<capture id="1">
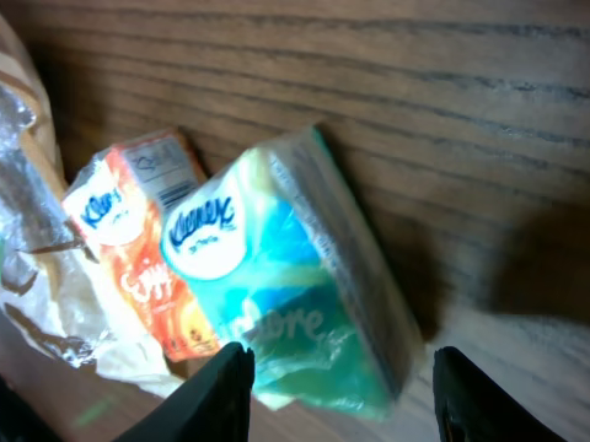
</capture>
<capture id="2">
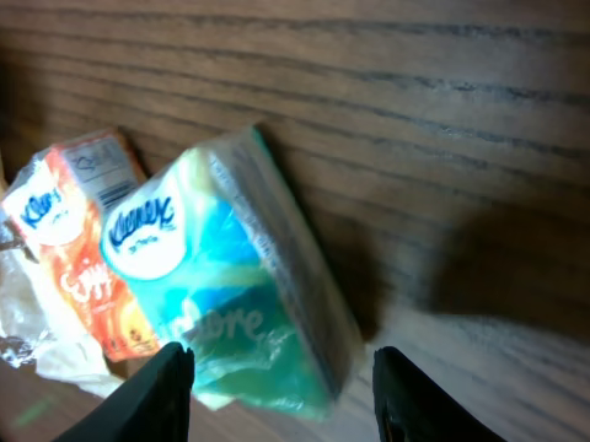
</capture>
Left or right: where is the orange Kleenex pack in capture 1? Left
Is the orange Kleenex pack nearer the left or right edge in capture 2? Left
